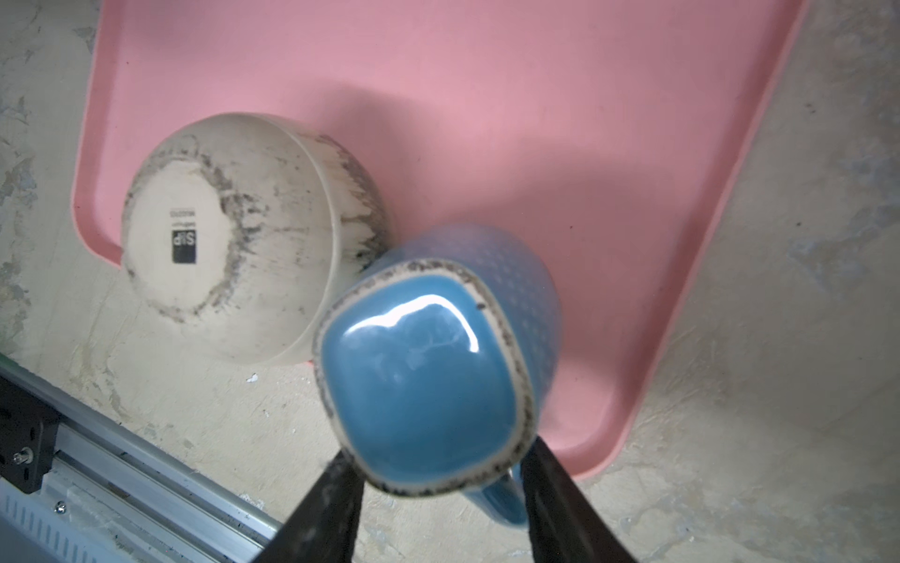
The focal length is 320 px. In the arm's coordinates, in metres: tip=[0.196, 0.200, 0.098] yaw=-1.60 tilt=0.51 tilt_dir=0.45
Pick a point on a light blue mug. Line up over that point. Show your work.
Light blue mug: at (436, 348)
Spot straight below the gripper: (441, 458)
Gap right in the image: about 0.006 m
Gap up in the image: about 0.036 m
Image right, in the arm's axes = (cos(yaw), sin(yaw)) = (cos(-1.60), sin(-1.60)) = (-0.029, -1.000)
Image up, in the arm's axes = (-sin(yaw), cos(yaw)) = (1.000, -0.029)
Move = gap right * image right + gap up * image up = 0.006 * (-0.029, -1.000) + 0.036 * (1.000, -0.029) = (0.036, -0.007) m
New position = tip + move = (0.196, 0.200) + (0.036, -0.007) = (0.232, 0.193) m
Distance to move = sqrt(0.036^2 + (-0.007)^2) = 0.037 m
Lined up already (within 0.02 m)? 0.037 >= 0.02, so no
